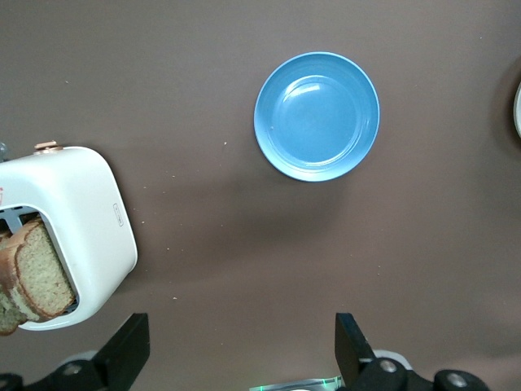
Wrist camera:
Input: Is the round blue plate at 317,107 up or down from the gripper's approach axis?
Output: Up.
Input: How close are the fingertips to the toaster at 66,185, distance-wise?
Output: 33.5 centimetres.
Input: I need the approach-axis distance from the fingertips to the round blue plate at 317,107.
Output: 35.9 centimetres.
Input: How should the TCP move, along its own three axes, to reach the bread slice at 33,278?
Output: Left: 24.3 centimetres; down: 4.2 centimetres; forward: 17.8 centimetres.
